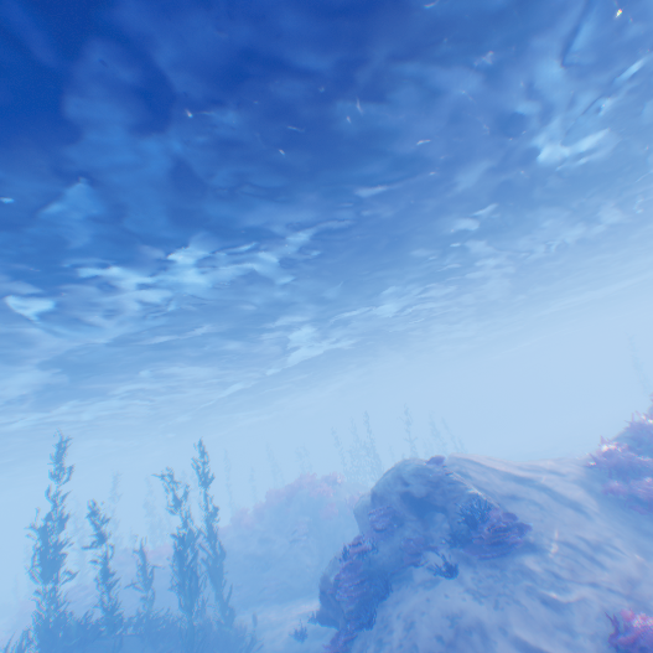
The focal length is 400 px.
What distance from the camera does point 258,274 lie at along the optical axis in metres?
15.4

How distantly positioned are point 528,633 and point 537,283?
24378mm

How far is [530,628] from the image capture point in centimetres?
790

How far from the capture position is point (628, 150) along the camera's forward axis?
13404 millimetres

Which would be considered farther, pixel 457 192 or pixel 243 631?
pixel 243 631

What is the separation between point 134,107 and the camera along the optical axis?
7558 mm

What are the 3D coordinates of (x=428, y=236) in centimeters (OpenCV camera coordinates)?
(418, -371, 1587)

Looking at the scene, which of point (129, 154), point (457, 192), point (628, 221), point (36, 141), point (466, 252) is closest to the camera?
point (36, 141)

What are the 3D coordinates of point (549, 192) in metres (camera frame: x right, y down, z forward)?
(8.75, -5.25, 14.94)

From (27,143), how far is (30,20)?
2.52 metres

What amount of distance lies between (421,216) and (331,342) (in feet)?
50.0

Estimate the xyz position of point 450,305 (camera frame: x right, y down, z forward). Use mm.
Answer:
(8671, -1502, 27076)

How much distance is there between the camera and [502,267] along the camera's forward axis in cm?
2207

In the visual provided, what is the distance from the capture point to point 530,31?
7934 mm

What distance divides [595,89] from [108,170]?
485 inches

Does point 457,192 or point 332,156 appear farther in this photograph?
point 457,192

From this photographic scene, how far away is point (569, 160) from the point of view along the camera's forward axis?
13.1 meters

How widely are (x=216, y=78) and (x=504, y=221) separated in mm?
13186

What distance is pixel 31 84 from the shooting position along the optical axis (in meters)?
6.76

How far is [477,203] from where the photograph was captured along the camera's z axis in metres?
14.4

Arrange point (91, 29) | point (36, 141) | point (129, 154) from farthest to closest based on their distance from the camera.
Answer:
point (129, 154) > point (36, 141) > point (91, 29)

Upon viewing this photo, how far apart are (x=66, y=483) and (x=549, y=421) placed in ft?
282
